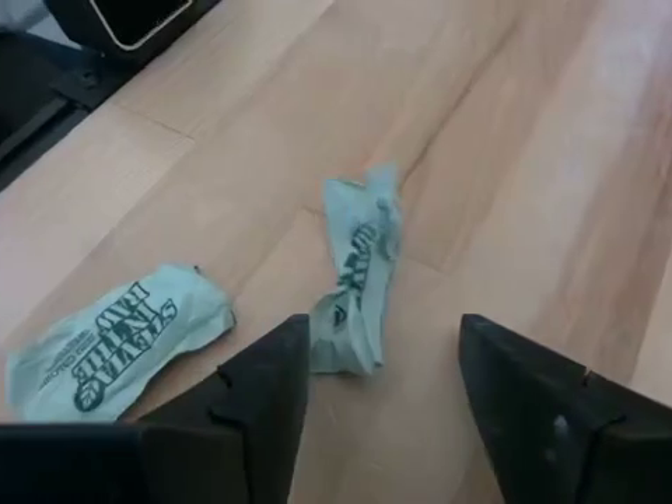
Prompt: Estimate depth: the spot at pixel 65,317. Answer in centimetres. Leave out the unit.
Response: 12.3

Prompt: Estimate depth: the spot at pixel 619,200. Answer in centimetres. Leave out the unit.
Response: 12.6

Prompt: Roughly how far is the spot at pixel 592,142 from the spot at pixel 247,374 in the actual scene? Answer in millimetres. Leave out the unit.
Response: 126

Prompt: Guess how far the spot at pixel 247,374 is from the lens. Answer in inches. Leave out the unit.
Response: 2.9

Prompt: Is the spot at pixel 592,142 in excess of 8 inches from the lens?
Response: no

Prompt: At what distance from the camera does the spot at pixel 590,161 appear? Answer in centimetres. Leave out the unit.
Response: 13.4

